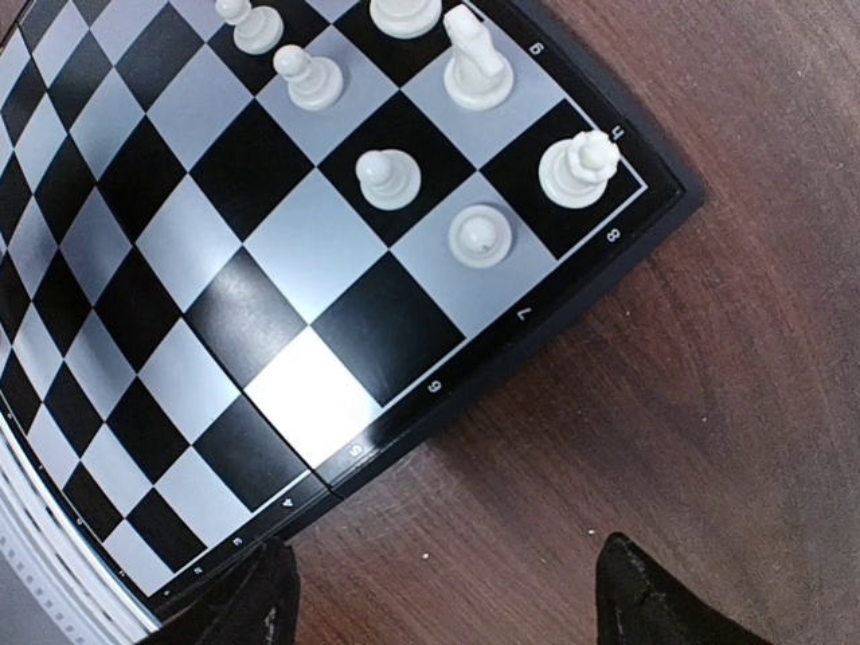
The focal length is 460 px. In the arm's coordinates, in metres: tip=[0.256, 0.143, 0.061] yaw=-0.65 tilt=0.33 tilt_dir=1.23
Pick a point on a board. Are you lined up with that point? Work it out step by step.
Board: at (234, 339)
Where the gripper would land: (460, 469)
Offset right in the picture ~ -0.067 m
Offset up in the picture ~ 0.046 m
Picture right, in the arm's axes = (cos(yaw), sin(yaw)) = (cos(-0.65), sin(-0.65)) = (0.796, -0.605)
Picture up, in the arm's axes = (-sin(yaw), cos(yaw)) = (0.605, 0.796)
Move = offset right * picture right + offset up * picture up = -0.067 * (0.796, -0.605) + 0.046 * (0.605, 0.796) = (-0.026, 0.077) m
Goal = tip + move = (0.256, 0.143) + (-0.026, 0.077) = (0.230, 0.220) m
Distance to move = sqrt((-0.026)**2 + 0.077**2) = 0.081 m
Lined up (within 0.02 m)? 0.081 >= 0.02, so no
